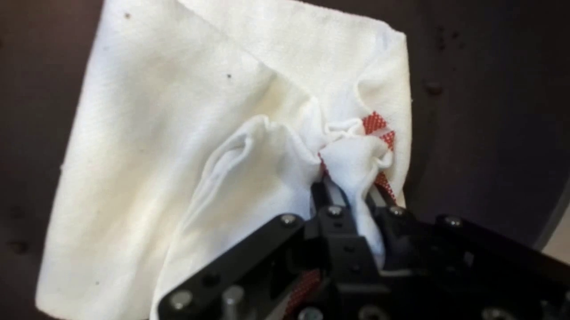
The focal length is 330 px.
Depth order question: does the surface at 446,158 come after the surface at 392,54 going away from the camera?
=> Yes.
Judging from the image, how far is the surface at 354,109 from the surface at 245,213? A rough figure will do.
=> 8 centimeters.
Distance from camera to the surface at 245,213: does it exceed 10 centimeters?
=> Yes.
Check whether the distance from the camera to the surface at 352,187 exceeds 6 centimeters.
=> Yes.
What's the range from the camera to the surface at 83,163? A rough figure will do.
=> 16 centimeters.
